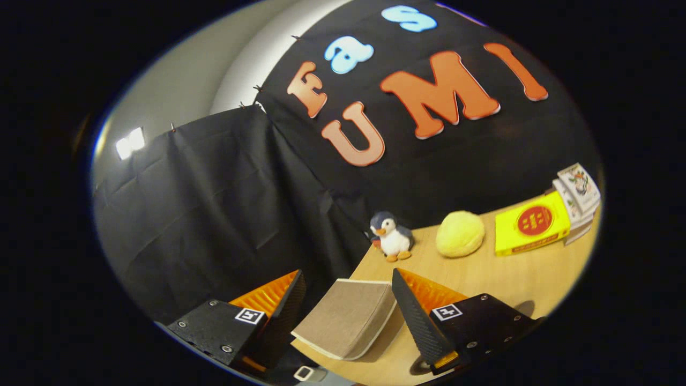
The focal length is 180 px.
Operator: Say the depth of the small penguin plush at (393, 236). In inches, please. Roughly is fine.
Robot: about 26 in
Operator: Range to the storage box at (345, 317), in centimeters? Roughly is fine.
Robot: about 31 cm
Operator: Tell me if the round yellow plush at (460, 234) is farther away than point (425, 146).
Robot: no
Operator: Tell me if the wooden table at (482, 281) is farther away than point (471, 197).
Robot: no
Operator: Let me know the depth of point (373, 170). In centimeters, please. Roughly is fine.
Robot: about 87 cm
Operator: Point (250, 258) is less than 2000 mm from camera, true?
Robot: yes
